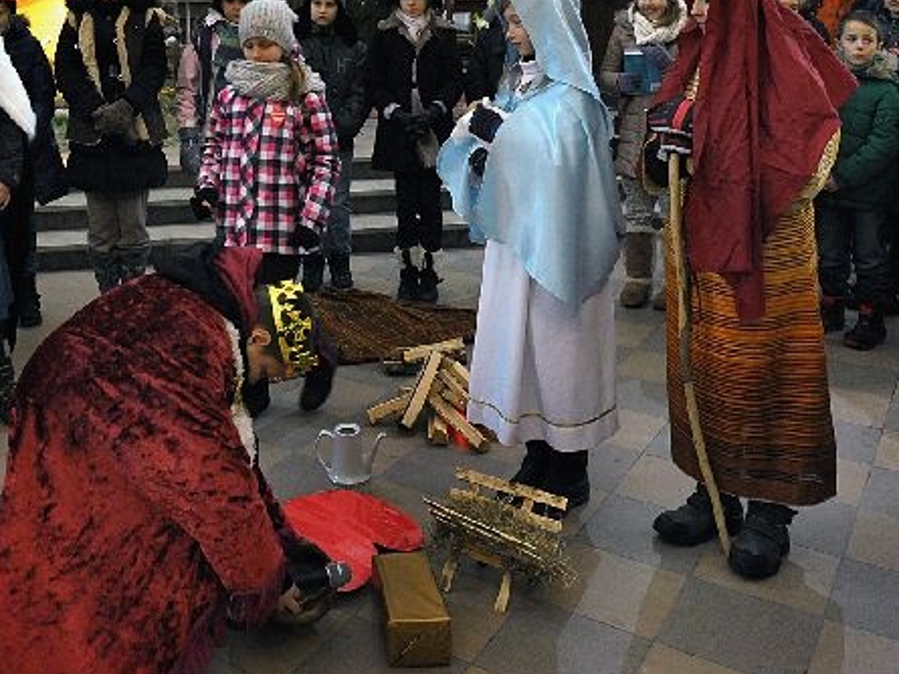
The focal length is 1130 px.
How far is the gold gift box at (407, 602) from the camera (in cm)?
288.9
